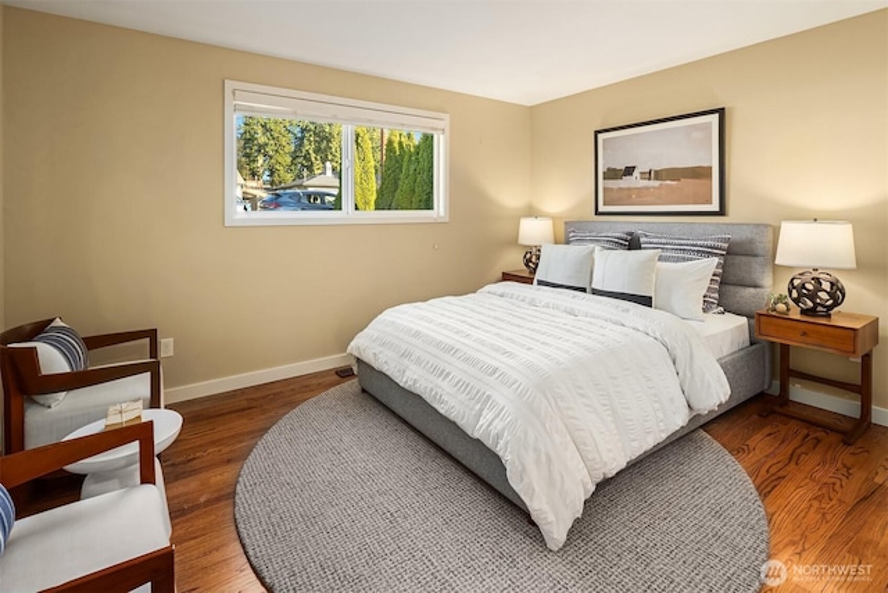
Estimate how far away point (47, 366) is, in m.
2.123
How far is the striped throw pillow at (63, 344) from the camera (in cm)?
235.1
